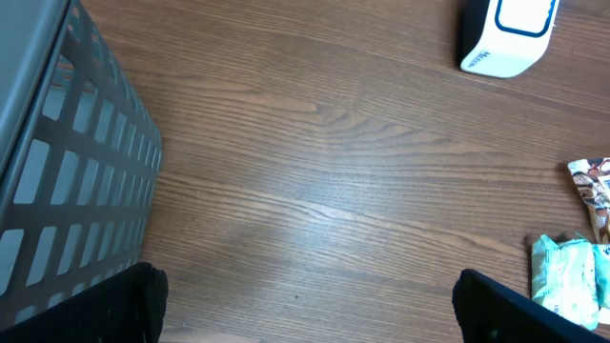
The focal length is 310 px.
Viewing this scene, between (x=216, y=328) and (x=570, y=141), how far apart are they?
0.533 meters

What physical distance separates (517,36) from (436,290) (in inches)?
12.77

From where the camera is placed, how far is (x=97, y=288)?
0.241 ft

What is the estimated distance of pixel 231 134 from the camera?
373mm

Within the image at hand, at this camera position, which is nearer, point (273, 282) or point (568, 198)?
point (273, 282)

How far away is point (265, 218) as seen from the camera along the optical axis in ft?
1.197

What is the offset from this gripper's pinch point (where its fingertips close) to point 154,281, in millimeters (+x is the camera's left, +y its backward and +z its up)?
(47, -1, -1)

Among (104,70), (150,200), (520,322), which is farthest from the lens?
(150,200)

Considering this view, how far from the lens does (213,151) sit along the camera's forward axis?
0.367 metres

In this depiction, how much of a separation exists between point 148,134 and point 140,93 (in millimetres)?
125

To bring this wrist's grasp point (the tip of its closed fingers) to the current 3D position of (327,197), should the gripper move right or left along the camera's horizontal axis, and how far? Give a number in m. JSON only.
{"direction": "right", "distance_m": 0.027}

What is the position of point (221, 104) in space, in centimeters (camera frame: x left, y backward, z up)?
(10.3, -37.6, 8.3)

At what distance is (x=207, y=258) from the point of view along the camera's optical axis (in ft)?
1.147

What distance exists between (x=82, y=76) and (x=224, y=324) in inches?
11.51

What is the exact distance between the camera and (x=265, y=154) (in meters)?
0.375

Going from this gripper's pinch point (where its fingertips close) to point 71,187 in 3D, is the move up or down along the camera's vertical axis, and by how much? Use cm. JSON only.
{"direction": "up", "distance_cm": 2.7}

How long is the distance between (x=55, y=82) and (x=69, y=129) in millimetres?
23

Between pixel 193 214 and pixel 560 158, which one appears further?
pixel 560 158

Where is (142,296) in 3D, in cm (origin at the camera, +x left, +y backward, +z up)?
(4.6, -8.6, -3.5)

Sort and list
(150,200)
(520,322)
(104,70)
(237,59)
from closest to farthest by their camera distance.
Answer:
(520,322) → (104,70) → (150,200) → (237,59)

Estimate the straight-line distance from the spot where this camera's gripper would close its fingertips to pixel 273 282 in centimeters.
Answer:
27.9

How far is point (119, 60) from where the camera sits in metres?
0.366

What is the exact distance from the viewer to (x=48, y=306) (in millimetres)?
148

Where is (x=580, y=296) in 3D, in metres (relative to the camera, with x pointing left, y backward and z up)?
(-0.339, -0.378, -0.153)

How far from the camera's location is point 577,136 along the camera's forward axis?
1.446 ft

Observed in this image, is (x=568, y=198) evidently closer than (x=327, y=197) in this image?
No

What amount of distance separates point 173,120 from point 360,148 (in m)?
0.229
